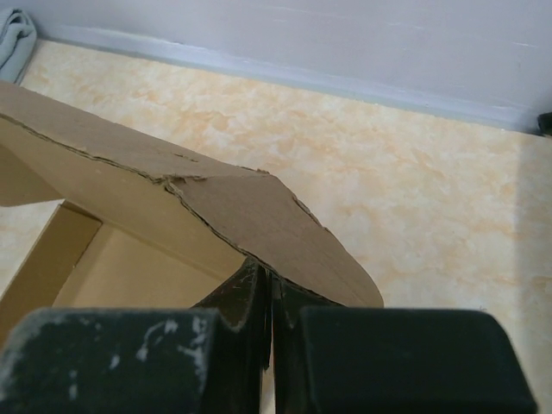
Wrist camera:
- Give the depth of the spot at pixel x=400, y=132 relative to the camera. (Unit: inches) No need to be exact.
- Depth: 16 in.
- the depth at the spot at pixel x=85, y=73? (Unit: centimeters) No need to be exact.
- It's roughly 53 cm from the lens.
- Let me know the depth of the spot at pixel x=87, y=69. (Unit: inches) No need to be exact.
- I'd estimate 21 in.
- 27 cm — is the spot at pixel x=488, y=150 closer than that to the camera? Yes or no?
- No
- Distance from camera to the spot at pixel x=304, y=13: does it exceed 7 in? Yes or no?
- Yes
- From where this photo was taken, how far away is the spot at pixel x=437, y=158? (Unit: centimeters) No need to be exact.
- Maybe 40 cm.
